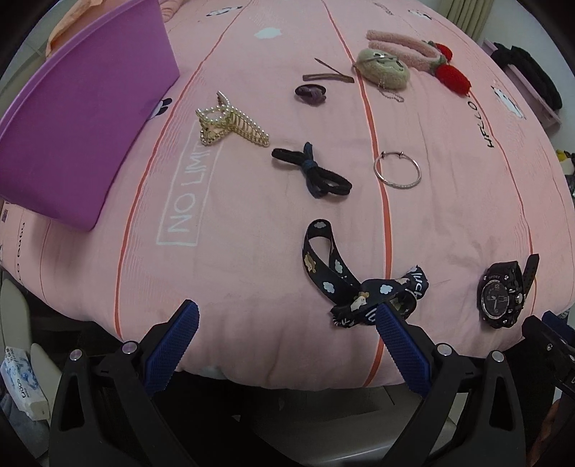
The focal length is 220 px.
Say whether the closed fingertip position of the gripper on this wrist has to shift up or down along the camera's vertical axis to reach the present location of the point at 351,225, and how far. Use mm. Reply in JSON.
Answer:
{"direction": "up", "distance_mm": 47}

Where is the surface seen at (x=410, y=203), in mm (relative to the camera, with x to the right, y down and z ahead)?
(114, -34, 181)

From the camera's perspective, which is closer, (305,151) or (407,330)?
(407,330)

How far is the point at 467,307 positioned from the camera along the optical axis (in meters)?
0.15

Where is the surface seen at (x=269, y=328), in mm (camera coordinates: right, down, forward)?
(-14, 67, 158)

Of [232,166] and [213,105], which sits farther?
[213,105]

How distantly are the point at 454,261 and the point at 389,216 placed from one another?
0.262 ft

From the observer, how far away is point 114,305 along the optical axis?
162 millimetres

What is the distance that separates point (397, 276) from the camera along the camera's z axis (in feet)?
0.54

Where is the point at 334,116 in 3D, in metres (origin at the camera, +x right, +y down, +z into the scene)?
(0.051, -0.137, 0.212)

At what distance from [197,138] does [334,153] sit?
0.489ft

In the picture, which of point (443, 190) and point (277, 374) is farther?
point (443, 190)

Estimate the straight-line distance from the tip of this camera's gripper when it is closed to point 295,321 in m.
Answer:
0.04

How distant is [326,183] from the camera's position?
185mm

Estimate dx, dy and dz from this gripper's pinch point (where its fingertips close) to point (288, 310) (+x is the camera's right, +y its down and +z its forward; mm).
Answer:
(0, 18, 30)

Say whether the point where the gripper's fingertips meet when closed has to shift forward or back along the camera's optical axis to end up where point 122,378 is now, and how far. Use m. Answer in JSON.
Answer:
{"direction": "back", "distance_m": 0.085}

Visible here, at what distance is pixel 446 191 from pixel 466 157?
0.08 metres

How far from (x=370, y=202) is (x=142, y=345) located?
190 mm

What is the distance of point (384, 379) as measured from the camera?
155 millimetres

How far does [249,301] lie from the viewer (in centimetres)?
16.3

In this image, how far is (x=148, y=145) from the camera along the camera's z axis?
217mm

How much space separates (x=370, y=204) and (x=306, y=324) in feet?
0.37

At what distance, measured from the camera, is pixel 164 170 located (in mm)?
203

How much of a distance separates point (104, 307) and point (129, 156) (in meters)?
0.19

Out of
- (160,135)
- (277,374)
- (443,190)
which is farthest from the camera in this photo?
(160,135)

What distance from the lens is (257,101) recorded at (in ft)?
0.74

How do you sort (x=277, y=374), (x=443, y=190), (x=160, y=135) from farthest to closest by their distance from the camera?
(x=160, y=135) → (x=443, y=190) → (x=277, y=374)
